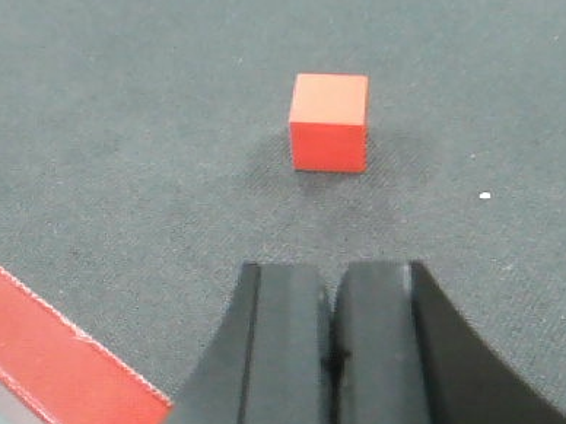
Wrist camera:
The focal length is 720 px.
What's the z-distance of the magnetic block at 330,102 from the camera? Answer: 33.9cm.
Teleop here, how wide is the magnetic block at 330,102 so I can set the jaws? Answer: 3.6cm.
